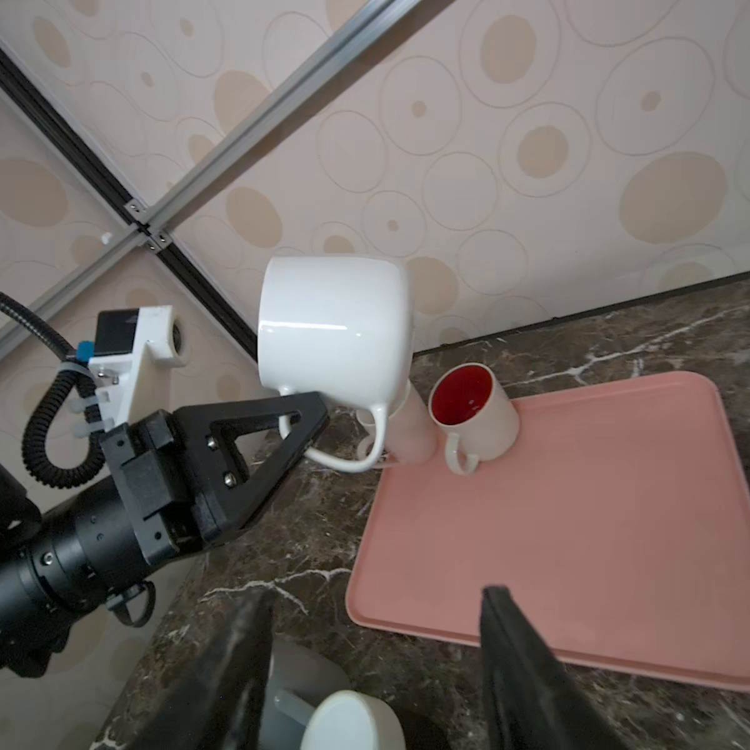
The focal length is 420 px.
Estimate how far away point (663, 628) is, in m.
0.314
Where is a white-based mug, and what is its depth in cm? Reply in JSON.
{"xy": [410, 444], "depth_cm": 52.8}
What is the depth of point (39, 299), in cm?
63.3
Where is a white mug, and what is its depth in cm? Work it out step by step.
Position in the image: (335, 305)
Endpoints: (258, 361), (409, 365)
Size in the image = √((409 − 258)² + (365 − 361)²) = 151 px
Real size ≈ 8.5 cm
Depth = focal length × real size ÷ size in the image = 420 × 8.5 ÷ 151 = 23.6 cm
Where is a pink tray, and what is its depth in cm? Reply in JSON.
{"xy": [610, 522], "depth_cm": 38.3}
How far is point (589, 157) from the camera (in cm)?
49.1
